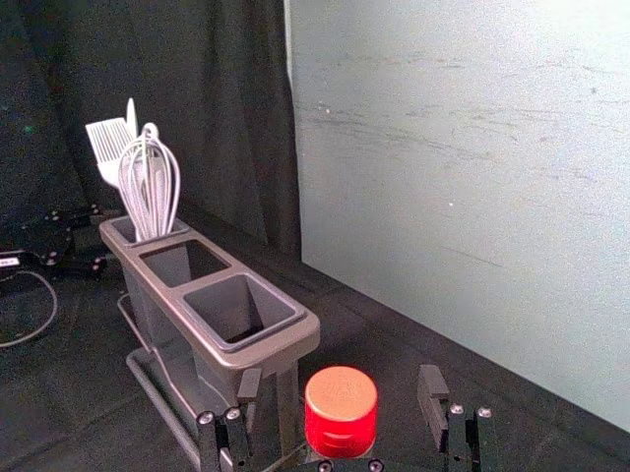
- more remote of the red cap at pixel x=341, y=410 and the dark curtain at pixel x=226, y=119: The dark curtain
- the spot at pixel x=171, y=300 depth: 23.0 centimetres
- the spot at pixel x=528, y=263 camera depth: 64.7 centimetres
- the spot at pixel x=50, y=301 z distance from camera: 51.1 centimetres
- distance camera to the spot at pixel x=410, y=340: 44.0 centimetres
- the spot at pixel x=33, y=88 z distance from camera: 70.6 centimetres
